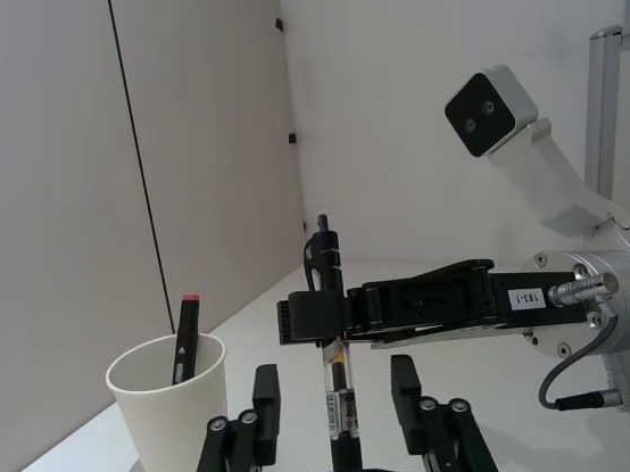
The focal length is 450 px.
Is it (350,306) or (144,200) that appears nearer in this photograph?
(350,306)

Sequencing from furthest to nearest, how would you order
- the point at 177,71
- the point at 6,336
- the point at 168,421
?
the point at 177,71 → the point at 6,336 → the point at 168,421

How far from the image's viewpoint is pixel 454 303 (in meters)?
0.19

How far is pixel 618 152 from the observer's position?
65.0 cm

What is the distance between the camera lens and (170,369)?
37.8 cm

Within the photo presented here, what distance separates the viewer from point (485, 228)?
31.37 inches

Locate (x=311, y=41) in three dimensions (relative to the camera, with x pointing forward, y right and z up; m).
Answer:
(0.831, -0.007, 0.364)

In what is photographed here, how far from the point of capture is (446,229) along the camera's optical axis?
826 mm

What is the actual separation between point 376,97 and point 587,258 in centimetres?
63.2

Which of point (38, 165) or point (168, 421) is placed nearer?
point (168, 421)

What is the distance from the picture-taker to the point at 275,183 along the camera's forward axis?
832mm

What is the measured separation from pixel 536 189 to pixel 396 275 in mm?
546

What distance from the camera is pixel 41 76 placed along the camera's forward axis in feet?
1.35

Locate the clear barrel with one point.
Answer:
(339,379)

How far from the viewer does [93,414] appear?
0.47 m

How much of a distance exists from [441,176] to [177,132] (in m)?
0.46

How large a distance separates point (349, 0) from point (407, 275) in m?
0.50

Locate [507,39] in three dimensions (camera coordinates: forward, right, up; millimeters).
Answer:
(698, 306, 312)
